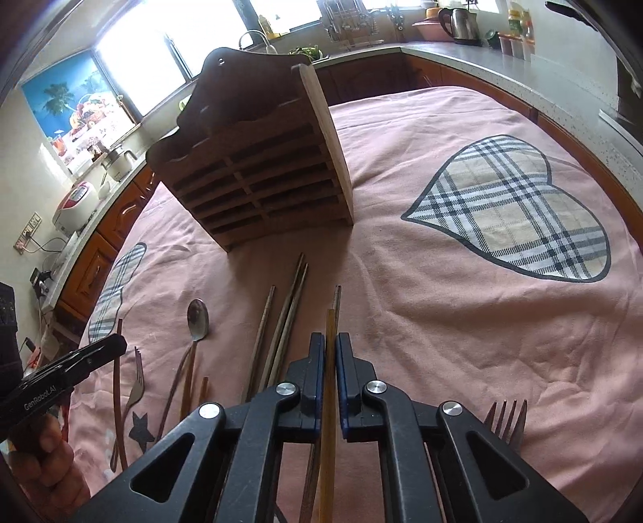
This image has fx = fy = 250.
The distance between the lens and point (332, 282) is 7.1 inches.
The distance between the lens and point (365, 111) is 14.1 inches.
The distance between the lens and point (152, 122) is 55.8 inches.
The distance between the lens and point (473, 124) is 9.5 inches.
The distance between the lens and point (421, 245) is 6.8 inches.
